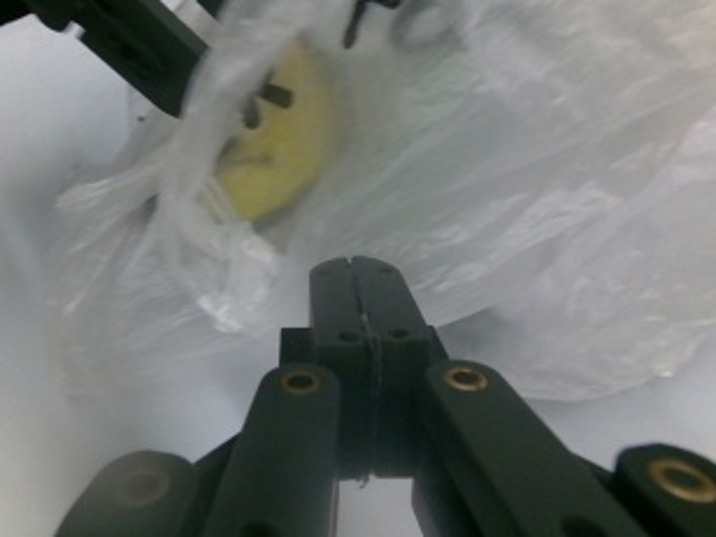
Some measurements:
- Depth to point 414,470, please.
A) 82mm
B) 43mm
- A) 82mm
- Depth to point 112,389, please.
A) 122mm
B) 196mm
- B) 196mm
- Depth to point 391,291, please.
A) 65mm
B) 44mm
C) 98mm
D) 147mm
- C) 98mm
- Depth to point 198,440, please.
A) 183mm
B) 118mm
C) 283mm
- A) 183mm
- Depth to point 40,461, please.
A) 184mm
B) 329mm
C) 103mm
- A) 184mm
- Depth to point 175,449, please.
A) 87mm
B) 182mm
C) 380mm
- B) 182mm
